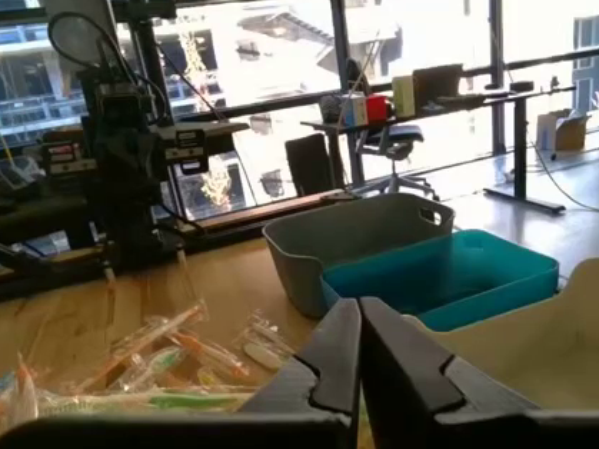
- farther object (the spot at pixel x=402, y=113 | the spot at pixel x=552, y=325): spot at pixel x=402, y=113
- the spot at pixel x=310, y=50 depth estimate (m): 3.60
- closest between the spot at pixel x=245, y=10 and the spot at pixel x=95, y=130: spot at pixel x=95, y=130
- the spot at pixel x=592, y=266 range from camera (m): 0.34
- the spot at pixel x=446, y=149 z distance from camera (m): 3.82
- the spot at pixel x=592, y=266–the spot at pixel x=446, y=149 distance (m): 3.68
